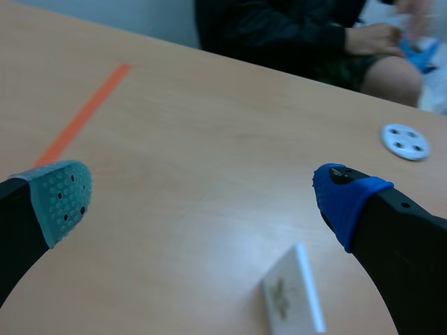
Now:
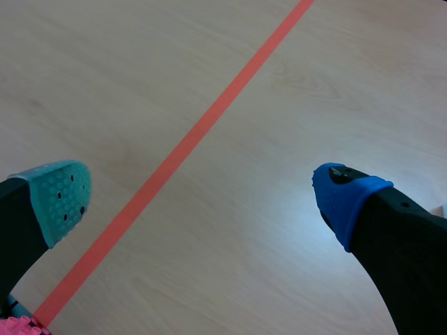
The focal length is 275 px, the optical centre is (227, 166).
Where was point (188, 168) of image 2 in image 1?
out of view
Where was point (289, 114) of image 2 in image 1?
[91, 207]
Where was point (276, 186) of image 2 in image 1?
[70, 310]
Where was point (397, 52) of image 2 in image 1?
[210, 115]
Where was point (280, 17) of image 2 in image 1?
[86, 93]
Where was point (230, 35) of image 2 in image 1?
[22, 121]
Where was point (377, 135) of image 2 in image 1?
[193, 210]
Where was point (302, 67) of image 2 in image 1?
[110, 147]
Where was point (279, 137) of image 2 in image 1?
[78, 240]
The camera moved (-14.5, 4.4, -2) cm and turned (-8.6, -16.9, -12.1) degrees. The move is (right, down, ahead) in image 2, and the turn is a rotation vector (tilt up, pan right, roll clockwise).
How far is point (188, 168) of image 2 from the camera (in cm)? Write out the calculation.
Same point in image 1: out of view, so can't triangulate
Estimated depth ≈ 33.5 cm
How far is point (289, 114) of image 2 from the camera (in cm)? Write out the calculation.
Same point in image 1: (91, 207)
Lens distortion: small
Without the rotation = (91, 207) rotated by (8.6, 16.9, 12.1) degrees = (181, 145)
Parallax in x = 181 - 289 = -108 px
Pixels from centre = 181 - 227 = -46 px
Depth = (focal length * move right - pixels from centre * move ahead) / parallax = (275 * (-14.5) - (-46) * (-2)) / (-108) = (-3987.5 - 92) / (-108) = -4079.5 / (-108) = 37.8 cm
